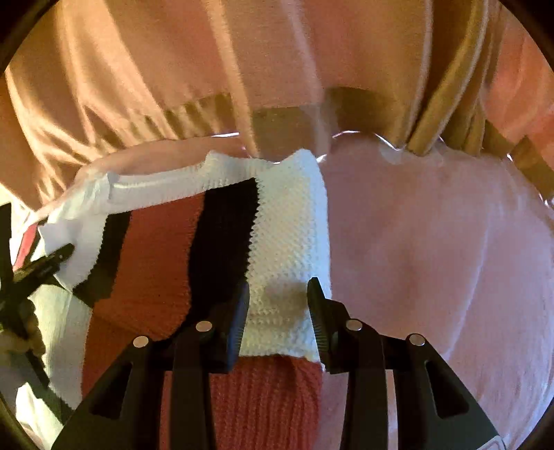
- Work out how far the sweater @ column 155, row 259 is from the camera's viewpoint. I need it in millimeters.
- 183 millimeters
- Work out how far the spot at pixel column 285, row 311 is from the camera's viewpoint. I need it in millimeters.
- 136 millimeters
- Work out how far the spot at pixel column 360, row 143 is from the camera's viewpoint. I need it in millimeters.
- 280 millimeters
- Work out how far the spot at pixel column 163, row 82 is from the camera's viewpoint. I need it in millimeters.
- 219 millimeters
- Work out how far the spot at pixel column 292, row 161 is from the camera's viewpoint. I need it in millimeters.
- 210 millimeters
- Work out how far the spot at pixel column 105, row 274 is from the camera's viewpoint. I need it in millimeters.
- 176 millimeters
